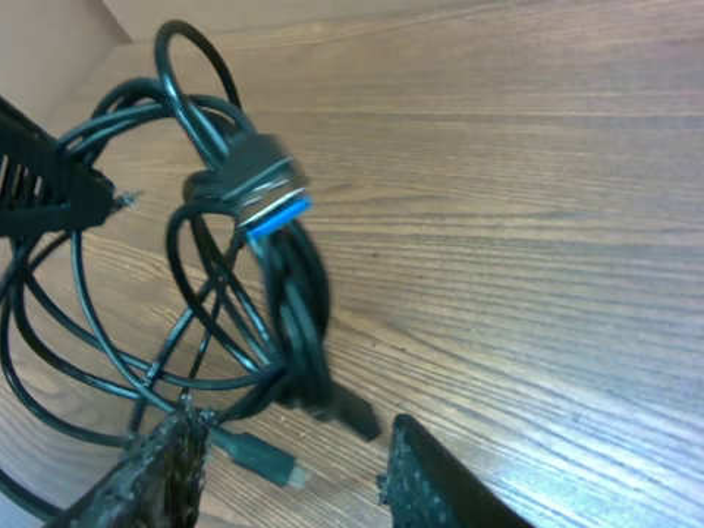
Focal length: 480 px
Prompt: What's the depth to the spot at <99, 214>?
[A] 8.6 centimeters
[B] 4.3 centimeters
[C] 17.4 centimeters
[D] 35.1 centimeters
Response: [C] 17.4 centimeters

Prompt: Given the spot at <320, 424> and the spot at <291, 55>, return the one farther from the camera.
[A] the spot at <291, 55>
[B] the spot at <320, 424>
Response: [A] the spot at <291, 55>

Prompt: Work out how far the spot at <512, 437> is from the spot at <320, 424>.
[A] 12.4 centimeters
[B] 21.2 centimeters
Response: [A] 12.4 centimeters

Prompt: Let me check the distance from the spot at <468, 255> to the spot at <99, 214>.
[A] 12.8 centimeters
[B] 26.4 centimeters
Response: [B] 26.4 centimeters

Prompt: I'd like to know which is nearer the camera: the spot at <97, 187> or the spot at <468, 255>.
[A] the spot at <97, 187>
[B] the spot at <468, 255>
Response: [A] the spot at <97, 187>

Prompt: What's the depth to the spot at <512, 437>?
[A] 29.1 centimeters
[B] 17.0 centimeters
Response: [A] 29.1 centimeters

Prompt: Is the gap between the camera and the spot at <552, 499> smaller than 10 centimeters?
[A] Yes
[B] No
Response: [B] No

Prompt: If I drew a straight line from the spot at <291, 55> to the spot at <97, 187>, how long would it be?
[A] 30.0 centimeters
[B] 82.0 centimeters
[C] 49.6 centimeters
[D] 135.4 centimeters
Response: [C] 49.6 centimeters

